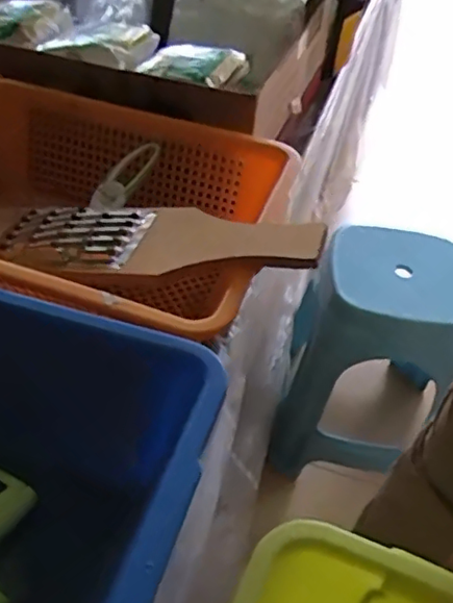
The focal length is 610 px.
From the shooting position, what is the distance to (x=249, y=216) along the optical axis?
0.653 m

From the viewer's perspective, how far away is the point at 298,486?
4.257 ft

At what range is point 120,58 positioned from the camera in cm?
70.9

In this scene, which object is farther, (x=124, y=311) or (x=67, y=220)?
(x=67, y=220)

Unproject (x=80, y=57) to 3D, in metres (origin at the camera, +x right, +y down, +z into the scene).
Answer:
(-0.168, -0.280, 0.696)

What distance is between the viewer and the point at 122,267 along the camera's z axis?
49.3 cm

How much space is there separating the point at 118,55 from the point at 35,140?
0.140 m

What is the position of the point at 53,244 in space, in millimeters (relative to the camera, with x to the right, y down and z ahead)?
(-150, -50, 526)

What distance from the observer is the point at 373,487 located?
1.253 meters

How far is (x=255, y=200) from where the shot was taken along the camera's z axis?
644 millimetres

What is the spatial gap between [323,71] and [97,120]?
1.605ft

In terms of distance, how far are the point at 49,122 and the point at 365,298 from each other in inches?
27.01

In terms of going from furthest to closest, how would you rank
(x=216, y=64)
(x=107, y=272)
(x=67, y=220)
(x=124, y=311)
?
(x=216, y=64) → (x=67, y=220) → (x=107, y=272) → (x=124, y=311)

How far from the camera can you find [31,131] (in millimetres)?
685

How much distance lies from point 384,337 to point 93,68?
71.2 cm

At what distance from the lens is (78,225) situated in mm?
538

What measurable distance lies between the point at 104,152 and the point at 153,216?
17.8 cm

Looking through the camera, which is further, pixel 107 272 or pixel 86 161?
pixel 86 161

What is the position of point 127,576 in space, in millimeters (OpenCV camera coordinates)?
(-50, 137, 308)

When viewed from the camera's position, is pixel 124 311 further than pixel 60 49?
No

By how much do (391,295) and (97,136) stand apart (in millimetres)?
684

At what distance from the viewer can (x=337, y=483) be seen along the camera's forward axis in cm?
128.1

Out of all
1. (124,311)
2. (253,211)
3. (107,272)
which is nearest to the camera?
(124,311)
